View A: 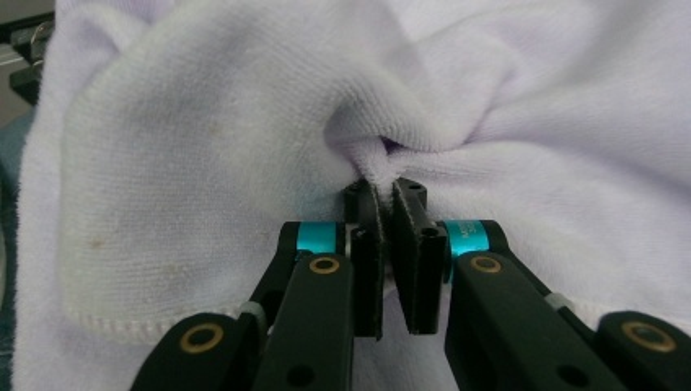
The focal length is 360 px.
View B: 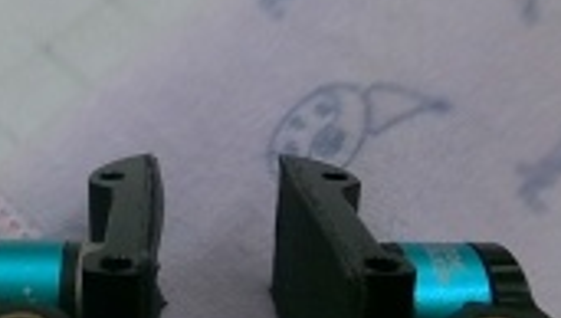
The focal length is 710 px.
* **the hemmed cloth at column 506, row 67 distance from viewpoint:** 6 inches.
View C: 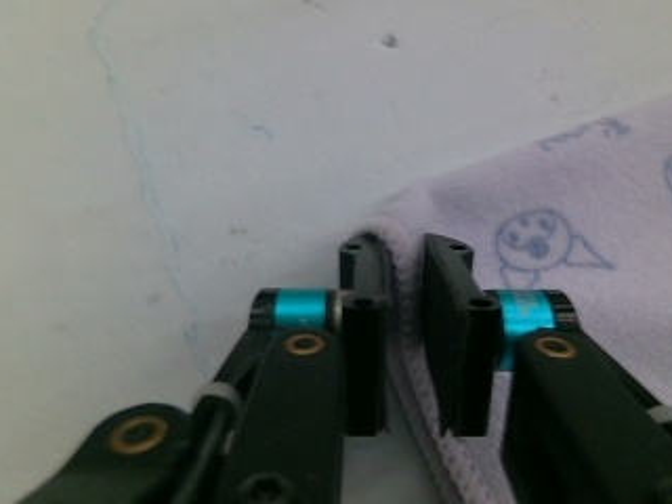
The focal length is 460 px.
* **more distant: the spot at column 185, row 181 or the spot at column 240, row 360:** The spot at column 185, row 181.
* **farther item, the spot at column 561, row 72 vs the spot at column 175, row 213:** The spot at column 561, row 72.
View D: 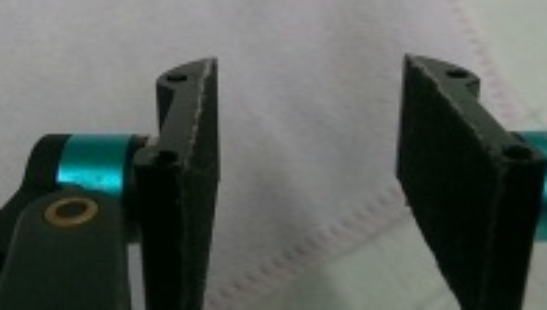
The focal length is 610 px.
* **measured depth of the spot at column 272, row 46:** 5 inches.
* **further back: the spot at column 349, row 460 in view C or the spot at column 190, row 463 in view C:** The spot at column 349, row 460 in view C.
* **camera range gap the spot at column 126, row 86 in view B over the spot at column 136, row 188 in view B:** 2 inches.
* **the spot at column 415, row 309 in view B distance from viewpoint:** 3 inches.
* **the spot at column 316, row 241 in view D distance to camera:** 5 inches.
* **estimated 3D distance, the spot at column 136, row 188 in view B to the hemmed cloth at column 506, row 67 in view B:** 4 inches.
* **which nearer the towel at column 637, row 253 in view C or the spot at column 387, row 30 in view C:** The towel at column 637, row 253 in view C.
